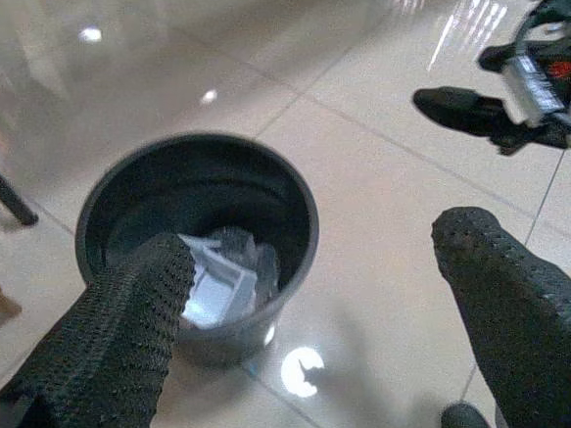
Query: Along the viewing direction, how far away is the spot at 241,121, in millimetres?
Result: 811
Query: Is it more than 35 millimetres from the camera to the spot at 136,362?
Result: yes
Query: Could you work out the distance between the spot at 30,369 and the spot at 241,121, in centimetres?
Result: 78.3
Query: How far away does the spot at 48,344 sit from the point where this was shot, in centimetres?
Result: 6.1
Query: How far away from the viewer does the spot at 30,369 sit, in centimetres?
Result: 5.8
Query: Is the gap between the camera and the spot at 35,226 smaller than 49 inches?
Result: yes
